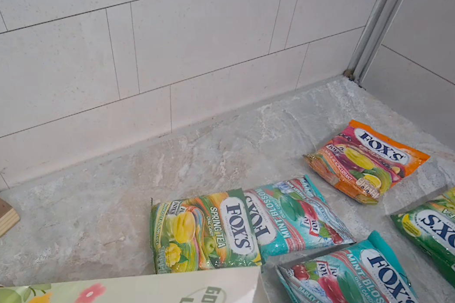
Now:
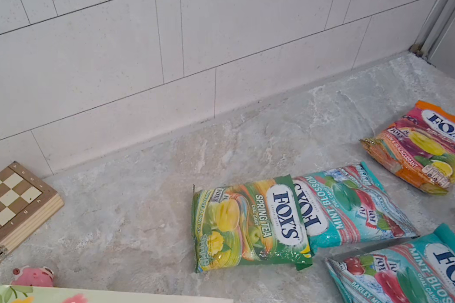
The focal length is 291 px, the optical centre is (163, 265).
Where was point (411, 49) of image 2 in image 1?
[344, 73]
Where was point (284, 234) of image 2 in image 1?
[237, 244]
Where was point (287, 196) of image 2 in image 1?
[239, 208]
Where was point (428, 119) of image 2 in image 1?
[359, 137]
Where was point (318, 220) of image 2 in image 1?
[267, 230]
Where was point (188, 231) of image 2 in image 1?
[147, 244]
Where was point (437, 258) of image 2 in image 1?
[370, 262]
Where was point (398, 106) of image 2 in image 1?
[335, 124]
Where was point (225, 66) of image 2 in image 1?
[179, 84]
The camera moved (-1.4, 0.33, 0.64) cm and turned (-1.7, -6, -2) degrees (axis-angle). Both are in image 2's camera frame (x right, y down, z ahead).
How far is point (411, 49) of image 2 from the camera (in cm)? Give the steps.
Same point in image 1: (344, 73)
Lens distortion: small, but non-square pixels can throw off triangulation
Estimated depth ≈ 61.4 cm
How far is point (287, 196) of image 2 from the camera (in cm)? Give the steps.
Same point in image 1: (239, 208)
Lens distortion: small
Without the rotation = (239, 208) rotated by (1.7, 6, 2) degrees = (275, 200)
Shift in x = 275 - 287 = -12 px
Pixels from centre = 275 - 163 = 112 px
Depth = (focal length · move right - pixels from centre · move ahead) / shift = (291 · (-1.4) - 112 · 0.64) / (-12) = (-407.4 - 71.68) / (-12) = -479.08 / (-12) = 39.9 cm
